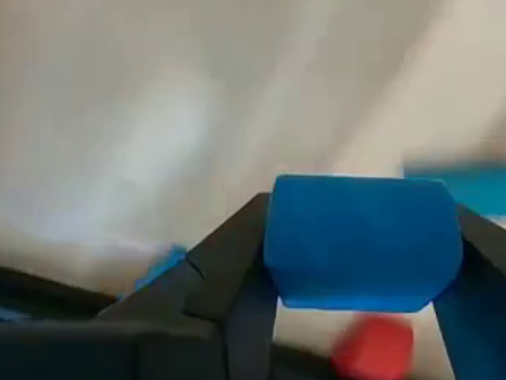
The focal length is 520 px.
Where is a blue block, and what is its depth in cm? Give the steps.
Position in the image: (361, 243)
Endpoints: (264, 240), (460, 248)
Span in pixels = sqrt((460 - 264)^2 + (248 - 240)^2) = 196 px
Real span ≈ 3.0 cm
Depth = focal length * real span / span in pixels = 520 * 3.0 / 196 = 8.0 cm
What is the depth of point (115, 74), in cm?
19.8
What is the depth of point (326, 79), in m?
0.21
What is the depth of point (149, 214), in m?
0.23
